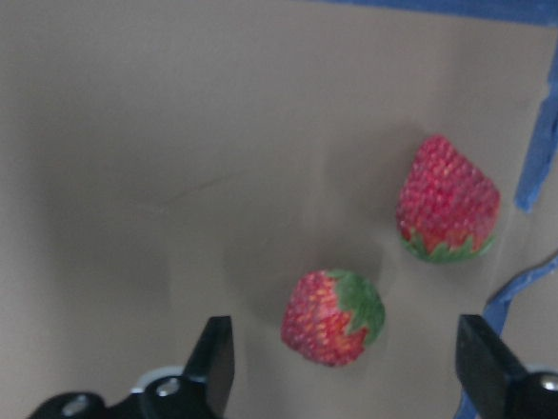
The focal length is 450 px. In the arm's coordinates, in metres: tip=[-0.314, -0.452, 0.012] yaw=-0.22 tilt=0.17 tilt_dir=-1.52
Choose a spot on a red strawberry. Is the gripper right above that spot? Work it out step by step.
Red strawberry: pixel (335, 313)
Where the gripper would land: (344, 335)
Offset right in the image ≈ -0.004 m
Offset up in the image ≈ 0.019 m
Image right, in the arm's axes = (cos(yaw), sin(yaw)) = (cos(-0.22), sin(-0.22)) = (0.976, -0.218)
Image up, in the arm's axes = (-sin(yaw), cos(yaw)) = (0.218, 0.976)
Move = offset right × image right + offset up × image up = -0.004 × (0.976, -0.218) + 0.019 × (0.218, 0.976) = (0.000, 0.019) m
Target = tip + move = (-0.314, -0.452) + (0.000, 0.019) = (-0.314, -0.433) m
Length of the move = √(0.000² + 0.019²) = 0.019 m
Lined up (within 0.02 m)? 0.019 < 0.02, so yes
